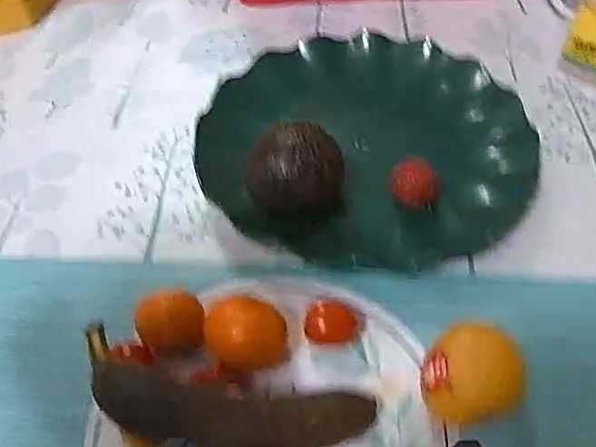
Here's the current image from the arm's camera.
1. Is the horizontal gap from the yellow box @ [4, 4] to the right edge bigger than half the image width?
yes
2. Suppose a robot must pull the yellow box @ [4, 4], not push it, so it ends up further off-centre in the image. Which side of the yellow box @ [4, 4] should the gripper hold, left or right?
left
